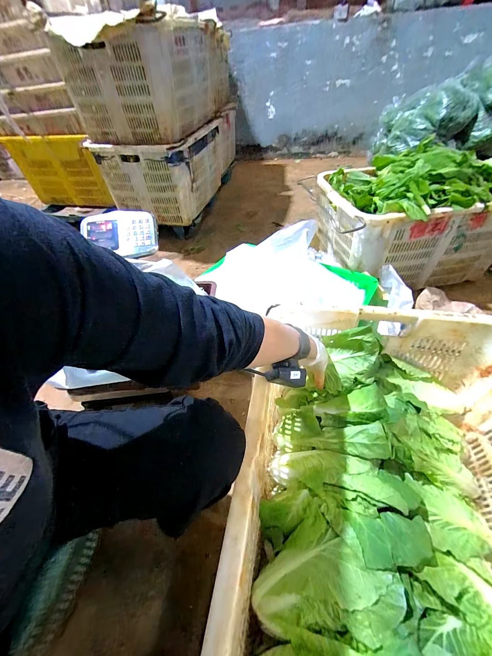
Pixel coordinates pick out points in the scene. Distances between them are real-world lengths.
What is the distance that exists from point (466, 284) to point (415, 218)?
1.760 ft

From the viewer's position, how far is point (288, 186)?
6.576 feet

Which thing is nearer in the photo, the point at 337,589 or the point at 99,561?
the point at 337,589

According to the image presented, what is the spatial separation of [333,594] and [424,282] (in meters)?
1.090

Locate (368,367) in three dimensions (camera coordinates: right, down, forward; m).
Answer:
(0.248, 0.080, 0.532)

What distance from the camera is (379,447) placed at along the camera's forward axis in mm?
468

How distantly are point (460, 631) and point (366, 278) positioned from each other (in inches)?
33.42

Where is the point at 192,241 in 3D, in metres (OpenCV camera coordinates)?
(-0.287, -0.465, 1.413)

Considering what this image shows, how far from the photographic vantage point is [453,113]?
5.414ft

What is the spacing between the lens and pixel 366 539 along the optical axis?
15.75 inches

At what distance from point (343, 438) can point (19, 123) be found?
1919 mm

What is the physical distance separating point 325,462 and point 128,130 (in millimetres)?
1406

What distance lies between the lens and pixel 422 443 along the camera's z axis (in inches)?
19.33

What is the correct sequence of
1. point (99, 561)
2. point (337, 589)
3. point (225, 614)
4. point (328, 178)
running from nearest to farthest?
1. point (225, 614)
2. point (337, 589)
3. point (99, 561)
4. point (328, 178)

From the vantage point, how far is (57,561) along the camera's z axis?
0.394m

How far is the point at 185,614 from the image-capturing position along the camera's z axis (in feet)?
1.658

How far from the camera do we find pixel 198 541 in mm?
594

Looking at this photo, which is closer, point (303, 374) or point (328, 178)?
point (303, 374)

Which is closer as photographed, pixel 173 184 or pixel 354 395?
pixel 354 395

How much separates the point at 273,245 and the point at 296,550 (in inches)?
33.00

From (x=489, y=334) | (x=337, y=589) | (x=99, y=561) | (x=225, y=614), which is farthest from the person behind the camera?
(x=99, y=561)

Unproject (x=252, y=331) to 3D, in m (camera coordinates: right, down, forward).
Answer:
(0.008, 0.004, 0.314)

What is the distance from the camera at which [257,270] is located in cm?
98.4
